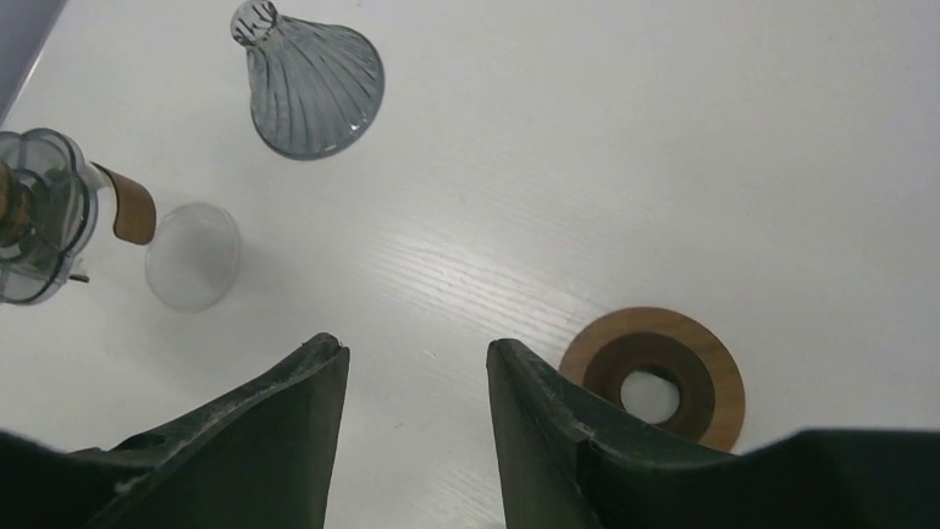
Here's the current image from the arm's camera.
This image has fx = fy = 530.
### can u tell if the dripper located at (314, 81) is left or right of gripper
left

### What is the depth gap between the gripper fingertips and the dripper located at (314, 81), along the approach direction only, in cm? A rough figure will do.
25

